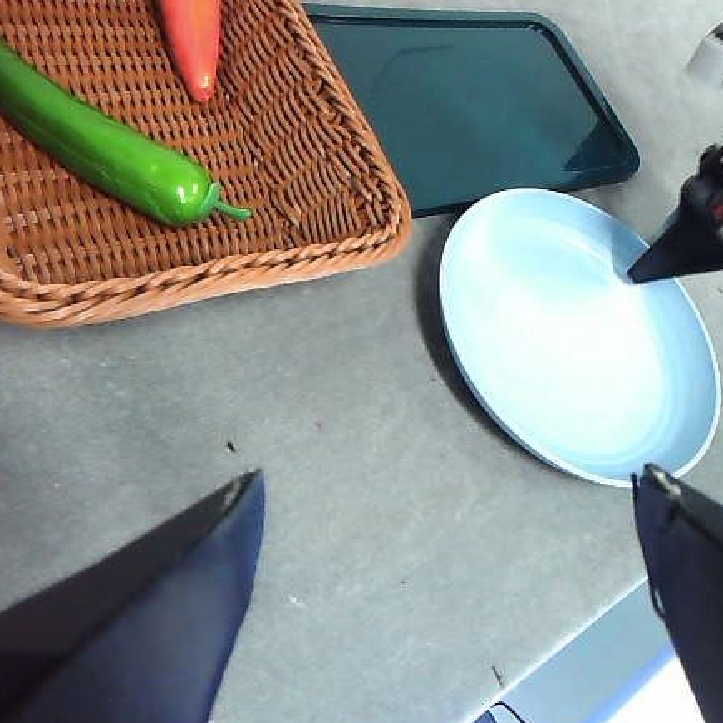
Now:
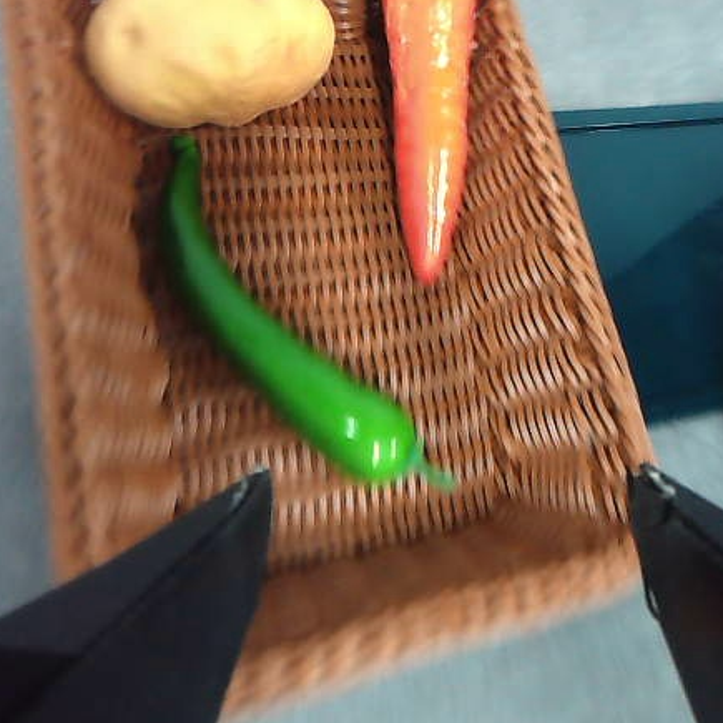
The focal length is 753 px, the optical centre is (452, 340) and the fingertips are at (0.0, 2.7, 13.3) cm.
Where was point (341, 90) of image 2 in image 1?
out of view
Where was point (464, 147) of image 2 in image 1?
out of view
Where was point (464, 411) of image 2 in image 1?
[249, 195]
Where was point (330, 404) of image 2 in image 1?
[137, 154]
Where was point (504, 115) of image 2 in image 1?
out of view
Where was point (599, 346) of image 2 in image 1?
[347, 112]
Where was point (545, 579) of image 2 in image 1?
[330, 250]
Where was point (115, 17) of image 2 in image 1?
out of view
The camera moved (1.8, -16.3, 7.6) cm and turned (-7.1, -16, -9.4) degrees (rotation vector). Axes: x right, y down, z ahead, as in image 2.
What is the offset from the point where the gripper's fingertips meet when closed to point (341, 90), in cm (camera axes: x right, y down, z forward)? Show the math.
Same point in image 1: out of view, so can't triangulate
Depth: about 35.1 cm
Right of the camera = (x - centre x) * depth / focal length = (341 - 452) * 35.1 / 753 = -5.2 cm
Down from the camera = (y - centre y) * depth / focal length = (90 - 340) * 35.1 / 753 = -11.7 cm
Offset = (right, down, depth) - fingertips = (-5.2, -11.7, 35.1) - (0.0, 2.7, 13.3) = (-5.2, -14.4, 21.8) cm
Between the fingers? no
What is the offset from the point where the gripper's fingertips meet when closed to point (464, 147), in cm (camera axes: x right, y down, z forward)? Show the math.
Same point in image 1: out of view, so can't triangulate
Depth: about 32.4 cm
Right of the camera = (x - centre x) * depth / focal length = (464 - 452) * 32.4 / 753 = 0.5 cm
Down from the camera = (y - centre y) * depth / focal length = (147 - 340) * 32.4 / 753 = -8.3 cm
Offset = (right, down, depth) - fingertips = (0.5, -8.3, 32.4) - (0.0, 2.7, 13.3) = (0.5, -11.0, 19.1) cm
Between the fingers? no
